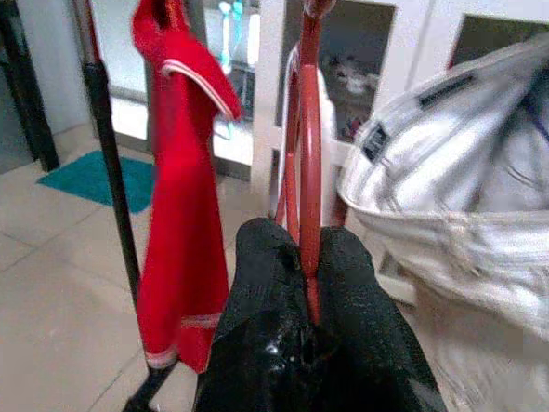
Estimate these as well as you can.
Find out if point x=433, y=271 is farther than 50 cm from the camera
Nope.

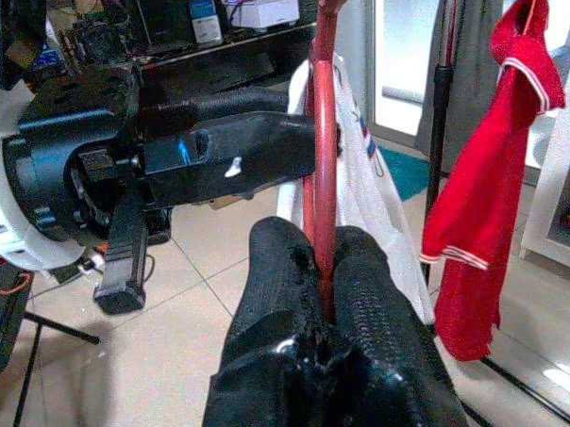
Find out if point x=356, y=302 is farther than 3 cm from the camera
Yep.

